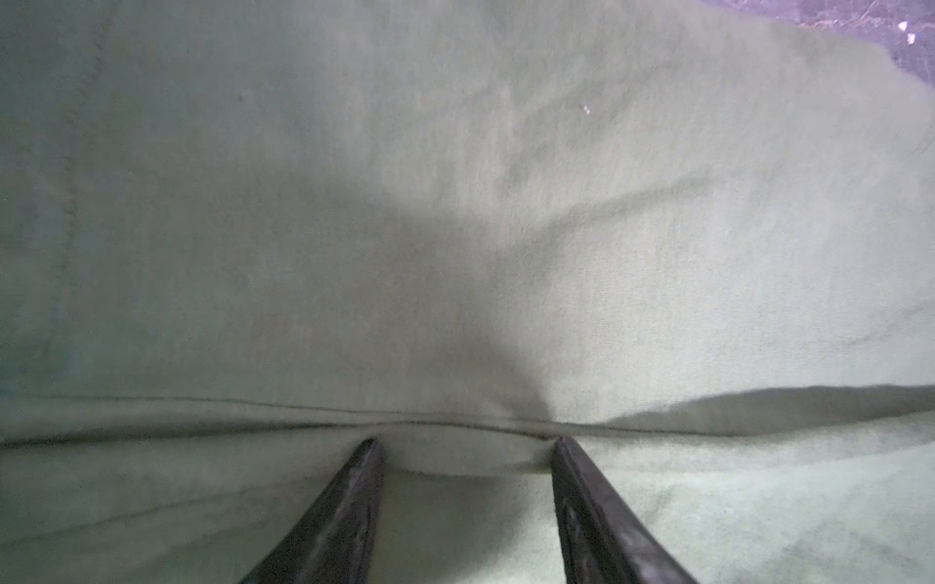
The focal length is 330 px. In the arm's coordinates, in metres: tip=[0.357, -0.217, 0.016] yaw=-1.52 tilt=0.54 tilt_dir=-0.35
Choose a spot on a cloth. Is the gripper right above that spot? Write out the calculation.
Cloth: pixel (459, 229)
Spot straight below the gripper: (460, 462)
Offset right in the image ≈ 0.000 m
Offset up in the image ≈ 0.066 m
Image right, in the arm's axes = (cos(yaw), sin(yaw)) = (cos(-1.52), sin(-1.52)) = (0.051, -0.999)
Image up, in the arm's axes = (-sin(yaw), cos(yaw)) = (0.999, 0.051)
Move = offset right × image right + offset up × image up = 0.000 × (0.051, -0.999) + 0.066 × (0.999, 0.051) = (0.066, 0.003) m
New position = tip + move = (0.357, -0.217) + (0.066, 0.003) = (0.423, -0.214) m
Distance to move = √(0.066² + 0.003²) = 0.066 m
Lined up (within 0.02 m)? 0.066 ≥ 0.02, so no
